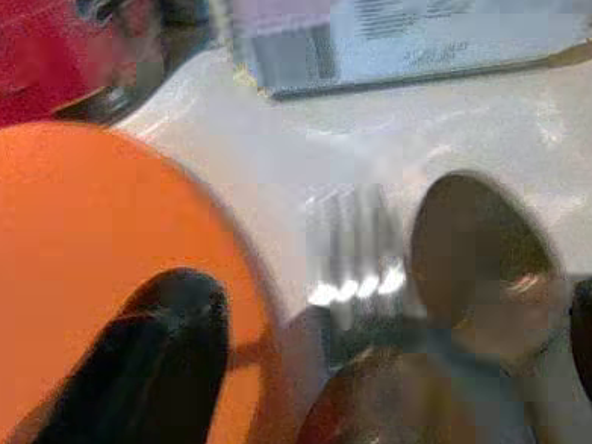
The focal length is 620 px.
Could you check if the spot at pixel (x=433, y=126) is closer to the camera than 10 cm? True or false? false
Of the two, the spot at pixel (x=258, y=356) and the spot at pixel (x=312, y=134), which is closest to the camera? the spot at pixel (x=258, y=356)
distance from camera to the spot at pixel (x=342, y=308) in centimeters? 15.8 cm
